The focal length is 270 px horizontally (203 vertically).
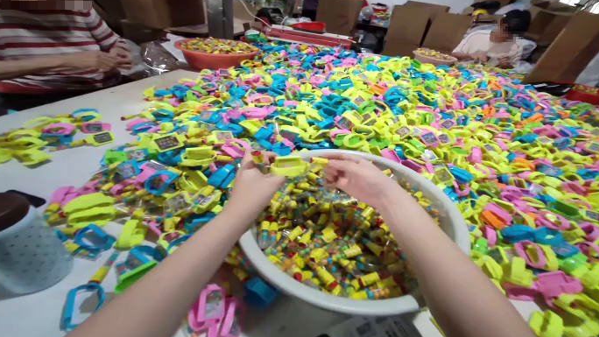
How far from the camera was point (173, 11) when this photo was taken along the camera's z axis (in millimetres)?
1583

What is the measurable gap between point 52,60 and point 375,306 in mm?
1171

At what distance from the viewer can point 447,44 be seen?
2.601 meters

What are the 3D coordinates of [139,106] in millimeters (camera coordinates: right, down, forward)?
(-503, -278, 918)

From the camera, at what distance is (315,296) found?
0.336 m

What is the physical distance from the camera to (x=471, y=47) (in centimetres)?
181.5

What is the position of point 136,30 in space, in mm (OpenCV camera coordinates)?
(-1076, -1229, 1755)

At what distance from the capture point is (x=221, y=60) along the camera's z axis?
118.8 cm

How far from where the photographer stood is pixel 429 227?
34.2cm

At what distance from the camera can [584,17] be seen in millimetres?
1103

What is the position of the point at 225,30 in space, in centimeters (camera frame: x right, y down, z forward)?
(-40.6, -101.3, 139.4)

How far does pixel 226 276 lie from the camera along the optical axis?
0.477m

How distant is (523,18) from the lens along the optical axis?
59.66 inches
